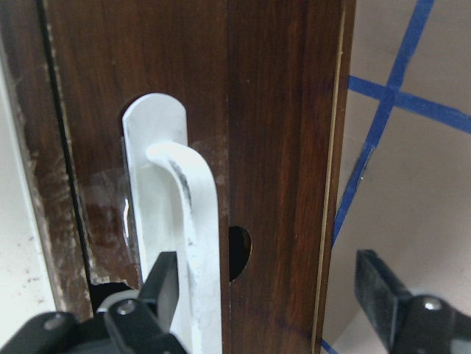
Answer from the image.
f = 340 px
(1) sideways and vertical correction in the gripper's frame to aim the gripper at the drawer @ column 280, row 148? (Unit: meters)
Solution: 0.012 right / 0.043 up
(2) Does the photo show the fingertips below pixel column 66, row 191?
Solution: yep
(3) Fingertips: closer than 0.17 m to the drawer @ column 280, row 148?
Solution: yep
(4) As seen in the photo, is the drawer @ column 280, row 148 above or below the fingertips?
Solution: above
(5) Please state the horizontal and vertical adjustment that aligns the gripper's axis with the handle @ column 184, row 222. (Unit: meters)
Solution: 0.033 left / 0.025 up
